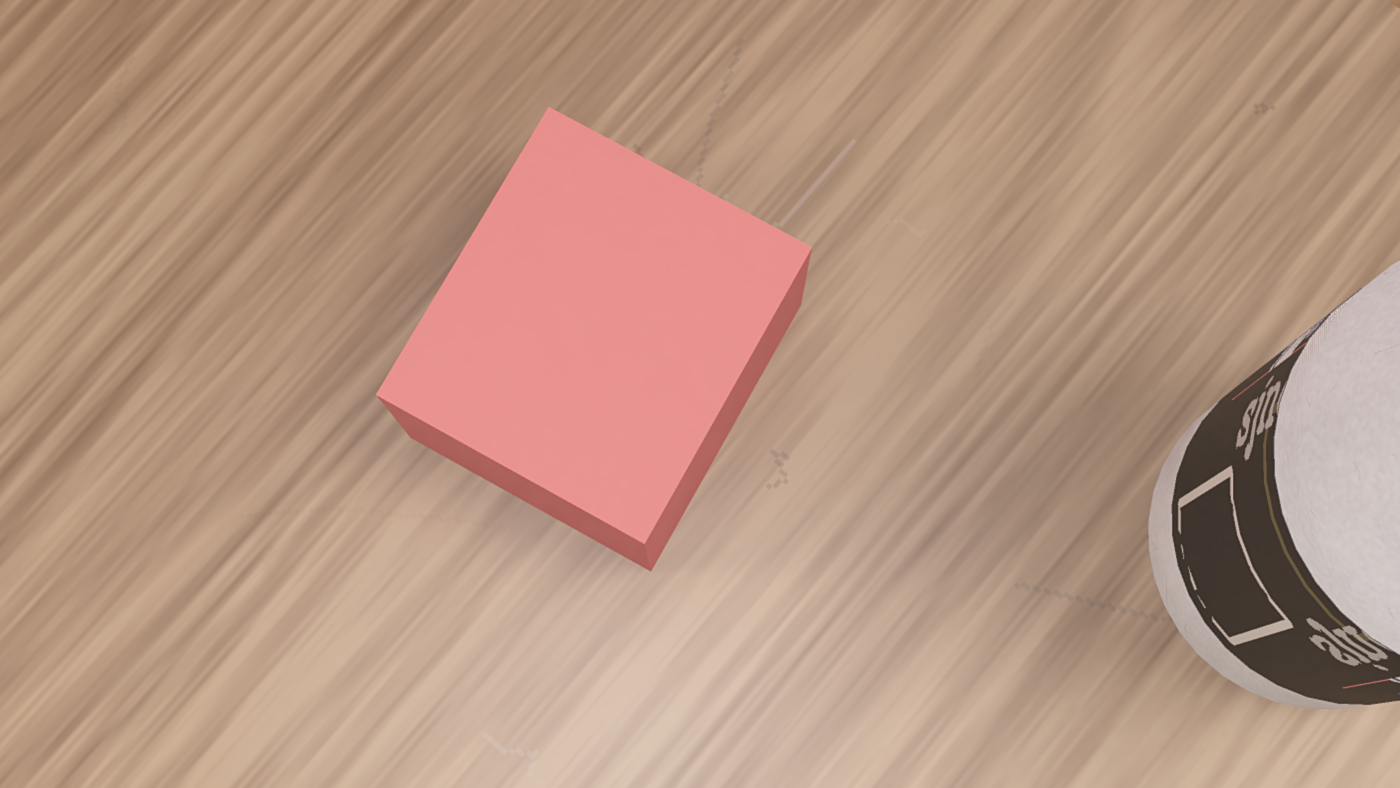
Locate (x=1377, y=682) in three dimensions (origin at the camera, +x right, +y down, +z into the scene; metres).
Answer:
(0.080, 0.034, 0.239)

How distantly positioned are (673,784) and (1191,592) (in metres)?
0.076

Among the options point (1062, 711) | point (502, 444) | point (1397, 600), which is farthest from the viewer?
point (1062, 711)

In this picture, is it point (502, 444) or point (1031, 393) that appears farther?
point (1031, 393)

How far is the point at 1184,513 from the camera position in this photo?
26.6 cm

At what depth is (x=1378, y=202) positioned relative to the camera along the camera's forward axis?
0.298 m

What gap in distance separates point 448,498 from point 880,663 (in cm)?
6.6

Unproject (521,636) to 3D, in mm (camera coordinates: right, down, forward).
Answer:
(-25, 34, 286)

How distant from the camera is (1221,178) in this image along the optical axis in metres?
0.299

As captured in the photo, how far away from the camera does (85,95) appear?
30.2 cm

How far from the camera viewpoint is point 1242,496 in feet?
0.778

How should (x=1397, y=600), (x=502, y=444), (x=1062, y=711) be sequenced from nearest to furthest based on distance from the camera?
(x=1397, y=600) < (x=502, y=444) < (x=1062, y=711)

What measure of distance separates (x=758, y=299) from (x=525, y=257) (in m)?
0.031

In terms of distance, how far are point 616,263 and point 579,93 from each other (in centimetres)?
4.7

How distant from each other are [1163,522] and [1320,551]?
0.208 feet

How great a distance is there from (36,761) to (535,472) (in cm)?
8.6

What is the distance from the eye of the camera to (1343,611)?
22.0 cm

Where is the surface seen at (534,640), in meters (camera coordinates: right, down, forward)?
(-0.023, 0.035, 0.285)

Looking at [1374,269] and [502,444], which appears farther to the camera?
[1374,269]

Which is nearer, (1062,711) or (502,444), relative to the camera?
(502,444)

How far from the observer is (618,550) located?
283 mm

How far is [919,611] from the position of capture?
0.286m

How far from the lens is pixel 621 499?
0.258 metres
